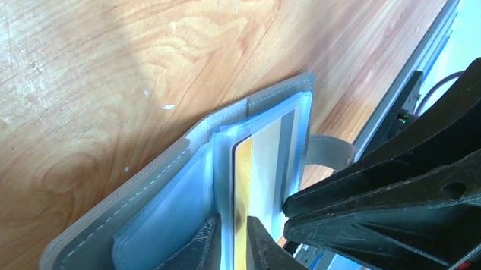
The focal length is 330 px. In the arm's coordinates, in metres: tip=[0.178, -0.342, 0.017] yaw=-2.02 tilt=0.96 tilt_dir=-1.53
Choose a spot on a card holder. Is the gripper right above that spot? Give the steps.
Card holder: pixel (91, 234)
Spot straight below the gripper: (233, 222)
Offset right in the picture: about -0.061 m
Offset up in the picture: about 0.025 m (measured in the arm's xy plane; from this camera angle, the point appears below the landing spot)
Picture right, in the arm's axes = (cos(yaw), sin(yaw)) = (cos(-2.02), sin(-2.02)) = (-0.434, -0.901)
Picture up, in the arm's axes = (-sin(yaw), cos(yaw)) = (0.901, -0.434)
Move = offset right * picture right + offset up * picture up = -0.061 * (-0.434, -0.901) + 0.025 * (0.901, -0.434) = (0.049, 0.044) m
New position = tip + move = (0.178, -0.342) + (0.049, 0.044) = (0.227, -0.298) m
Distance to move = sqrt(0.049^2 + 0.044^2) = 0.066 m
Lined up (within 0.02 m)? 0.066 >= 0.02, so no
